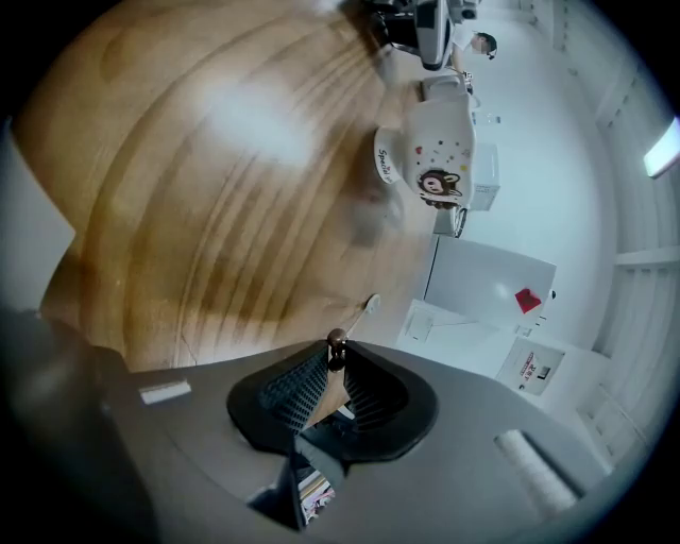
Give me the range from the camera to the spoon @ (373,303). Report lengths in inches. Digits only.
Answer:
8.7
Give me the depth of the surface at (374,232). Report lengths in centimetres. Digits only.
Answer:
17.6
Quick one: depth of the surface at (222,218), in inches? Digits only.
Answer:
2.6
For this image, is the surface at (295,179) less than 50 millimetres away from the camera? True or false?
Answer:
false
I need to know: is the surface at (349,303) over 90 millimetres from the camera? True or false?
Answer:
true
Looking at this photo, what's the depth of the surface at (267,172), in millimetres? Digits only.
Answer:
75
